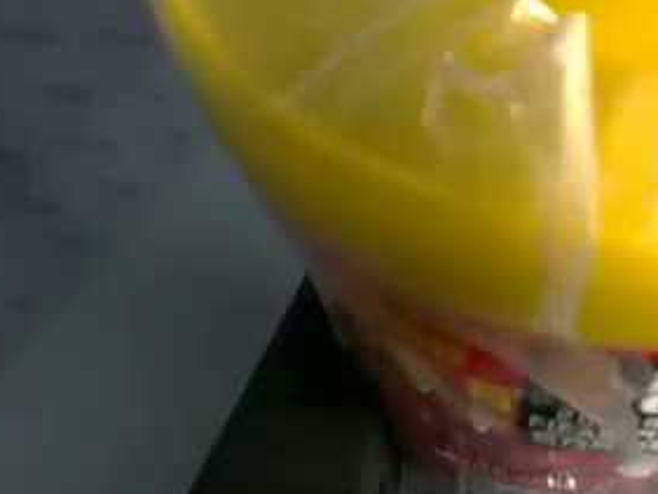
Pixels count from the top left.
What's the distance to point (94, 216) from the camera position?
285mm.
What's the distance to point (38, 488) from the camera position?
257mm.
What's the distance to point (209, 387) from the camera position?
264mm.
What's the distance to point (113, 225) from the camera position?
294mm.
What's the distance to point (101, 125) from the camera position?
270mm.
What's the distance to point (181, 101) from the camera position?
298mm.
